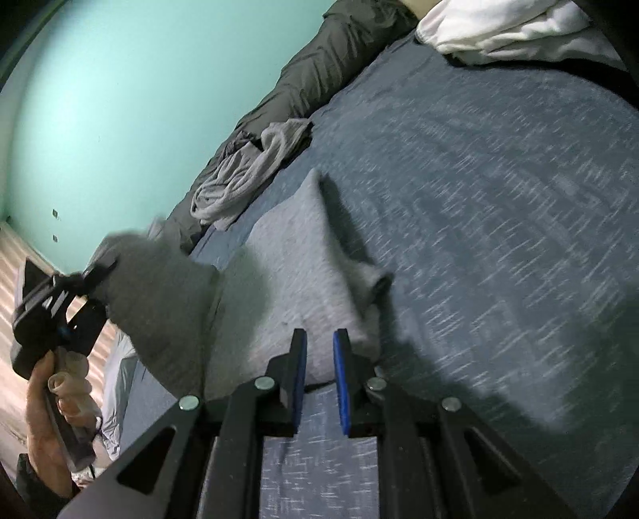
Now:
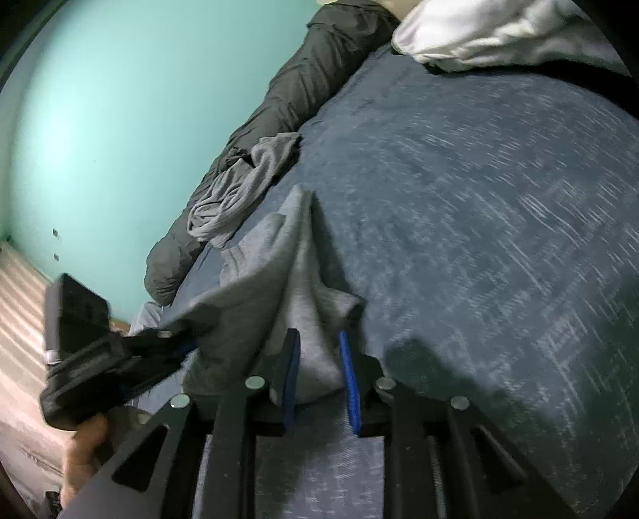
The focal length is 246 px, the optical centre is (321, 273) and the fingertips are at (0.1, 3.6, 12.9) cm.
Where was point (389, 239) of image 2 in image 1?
[416, 213]
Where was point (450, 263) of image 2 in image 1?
[486, 233]
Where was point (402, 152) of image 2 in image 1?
[426, 133]
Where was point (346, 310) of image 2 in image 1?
[373, 281]
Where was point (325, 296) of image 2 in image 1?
[350, 268]
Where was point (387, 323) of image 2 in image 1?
[418, 296]
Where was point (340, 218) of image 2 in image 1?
[360, 195]
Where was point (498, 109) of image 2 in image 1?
[522, 98]
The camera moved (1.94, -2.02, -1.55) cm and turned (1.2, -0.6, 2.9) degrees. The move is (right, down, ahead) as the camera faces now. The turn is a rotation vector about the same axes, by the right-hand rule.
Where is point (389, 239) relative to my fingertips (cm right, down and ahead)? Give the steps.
Match in image 1: (416, 213)
Lens distortion: too large to triangulate
Estimated depth ≈ 19.8 cm
Right of the camera ≈ 5.6 cm
Down from the camera ≈ -2.9 cm
From the fingertips = (right, down, depth) - fingertips = (5.6, -2.9, 19.8) - (0.1, 3.6, 12.9) = (5.5, -6.5, 6.9) cm
Between the fingers? no
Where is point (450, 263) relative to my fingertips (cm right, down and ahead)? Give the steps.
Match in image 1: (486, 233)
Lens distortion: too large to triangulate
Estimated depth ≈ 13.9 cm
Right of the camera ≈ 8.1 cm
Down from the camera ≈ -0.7 cm
From the fingertips = (right, down, depth) - fingertips = (8.1, -0.7, 13.9) - (0.1, 3.6, 12.9) = (8.0, -4.3, 1.0) cm
Between the fingers? no
